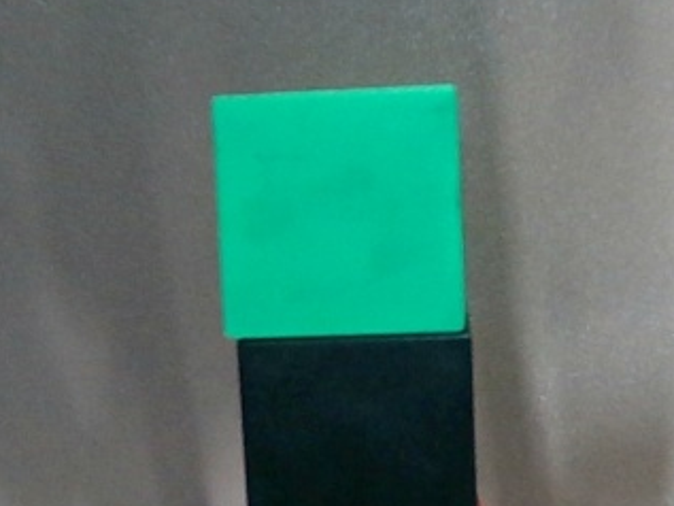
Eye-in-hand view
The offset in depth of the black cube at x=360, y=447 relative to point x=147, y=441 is -0.046 m.
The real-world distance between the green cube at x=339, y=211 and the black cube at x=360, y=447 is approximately 0.032 m.
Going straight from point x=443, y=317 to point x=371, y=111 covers 0.029 m.
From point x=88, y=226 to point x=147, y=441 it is 0.042 m.
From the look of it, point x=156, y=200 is 0.157 m from the camera.
